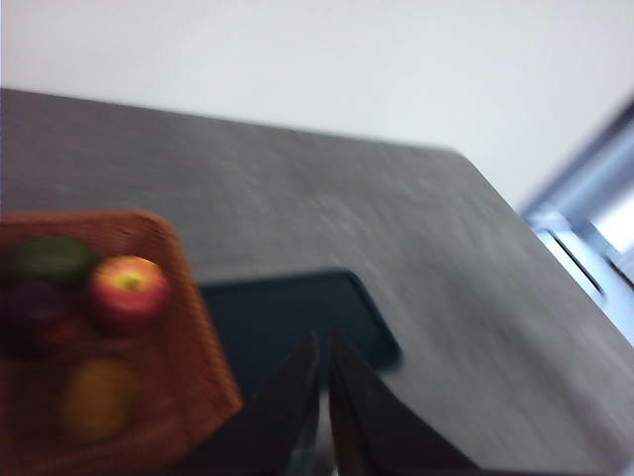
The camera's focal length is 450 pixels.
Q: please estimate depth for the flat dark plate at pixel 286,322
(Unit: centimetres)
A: Approximately 56.0 cm.
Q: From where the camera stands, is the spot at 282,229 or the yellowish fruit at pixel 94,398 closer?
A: The yellowish fruit at pixel 94,398 is closer to the camera.
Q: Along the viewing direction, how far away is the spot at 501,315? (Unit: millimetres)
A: About 792 mm from the camera.
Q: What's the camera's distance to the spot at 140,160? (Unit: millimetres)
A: Roughly 650 mm from the viewpoint.
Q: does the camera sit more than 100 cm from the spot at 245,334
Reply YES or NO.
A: NO
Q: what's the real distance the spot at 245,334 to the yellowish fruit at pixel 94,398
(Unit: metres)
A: Around 0.189 m, point to point.
